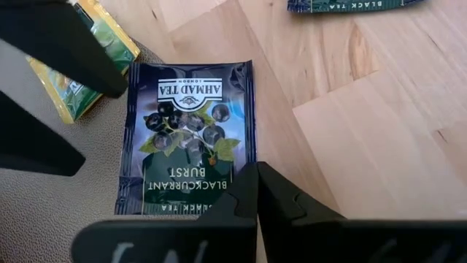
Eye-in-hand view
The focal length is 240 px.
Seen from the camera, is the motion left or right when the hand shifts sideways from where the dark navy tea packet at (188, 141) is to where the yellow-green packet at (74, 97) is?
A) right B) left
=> B
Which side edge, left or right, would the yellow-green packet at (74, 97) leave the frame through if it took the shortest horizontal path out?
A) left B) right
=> A
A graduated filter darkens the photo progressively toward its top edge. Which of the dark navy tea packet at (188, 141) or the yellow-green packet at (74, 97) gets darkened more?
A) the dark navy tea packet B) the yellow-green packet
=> B
